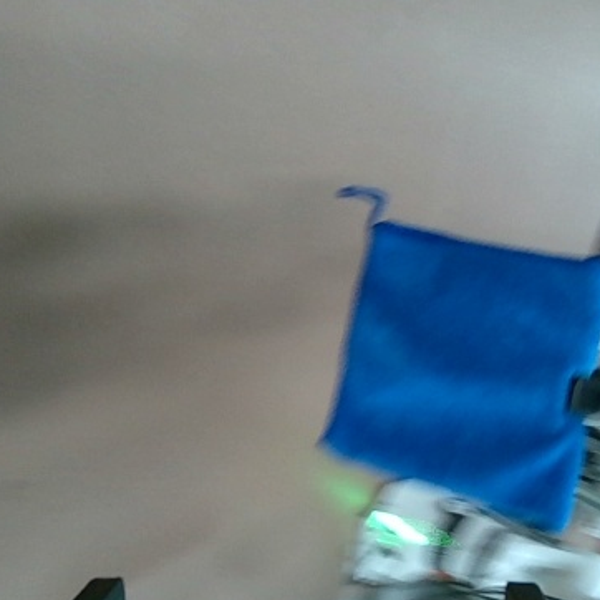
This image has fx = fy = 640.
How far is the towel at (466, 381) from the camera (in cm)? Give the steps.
Real size ≈ 15.8 cm
Edge pixels: (444, 488), (495, 246)
Apparent size = √((495 − 444)² + (488 − 246)²) = 247 px
Distance = focal length × real size ÷ apparent size = 640 × 15.8 ÷ 247 = 40.9 cm
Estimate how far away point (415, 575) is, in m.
1.116
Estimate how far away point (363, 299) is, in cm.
43.1
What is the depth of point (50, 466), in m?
0.557
